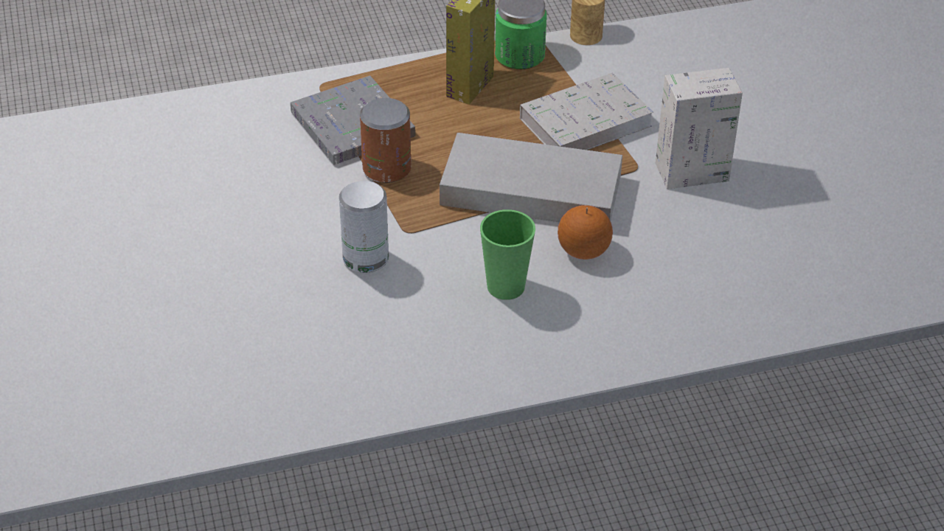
Q1. Please report the distance between the lens and the book at (586, 114).
A) 5 feet
B) 8 feet
C) 2 feet
D) 3 feet
A1. B) 8 feet

Q2. Is the jar at (521, 33) more remote from the camera than the surface at (552, 21)?
A) No
B) Yes
A2. A) No

Q3. How far away does the box at (527, 178) sit from the point where this was shot?
A) 8 feet
B) 4 feet
C) 6 feet
D) 3 feet
A3. A) 8 feet

Q4. What's the z-distance of the surface at (628, 73) from the camera?
A) 5 feet
B) 14 feet
C) 9 feet
A4. C) 9 feet

Q5. Does the surface at (549, 18) lie farther from the camera than the surface at (498, 9)?
A) Yes
B) No
A5. A) Yes

Q6. Who's closer to the camera, the surface at (285, 6) or the surface at (578, 16)?
A) the surface at (285, 6)
B) the surface at (578, 16)
A6. B) the surface at (578, 16)

Q7. Between the box at (527, 178) and the jar at (521, 33), how far is it? A rough figure will do.
A7. 1 foot

